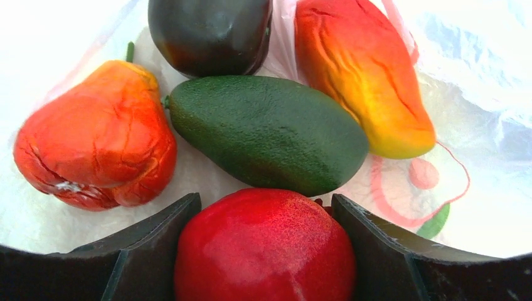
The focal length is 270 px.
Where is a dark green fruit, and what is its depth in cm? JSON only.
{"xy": [272, 130], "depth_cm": 11.3}
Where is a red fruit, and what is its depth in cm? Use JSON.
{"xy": [265, 249], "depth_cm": 8.6}
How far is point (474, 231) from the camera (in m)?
0.180
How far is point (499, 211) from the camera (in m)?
0.185
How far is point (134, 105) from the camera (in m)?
0.115
